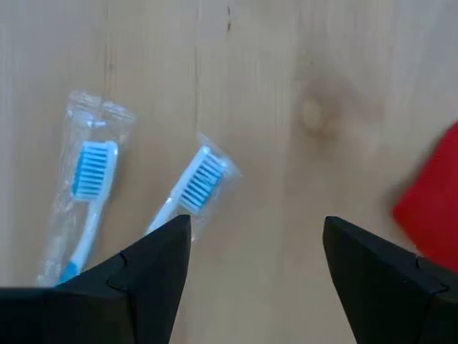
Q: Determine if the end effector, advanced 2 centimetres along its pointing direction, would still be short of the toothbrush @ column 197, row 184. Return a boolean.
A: true
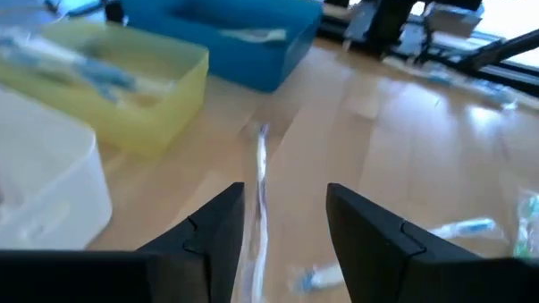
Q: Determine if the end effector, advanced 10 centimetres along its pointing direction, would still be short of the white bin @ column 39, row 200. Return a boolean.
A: false
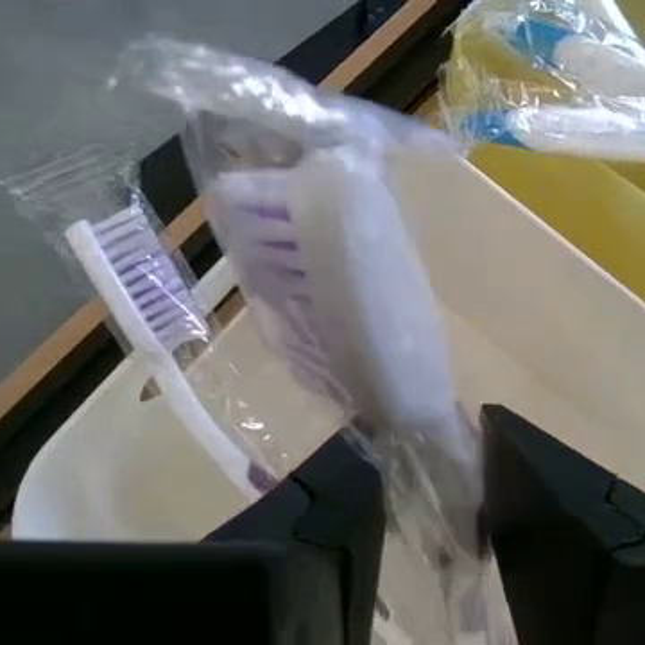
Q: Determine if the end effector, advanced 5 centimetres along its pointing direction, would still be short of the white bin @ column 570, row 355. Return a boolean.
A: true
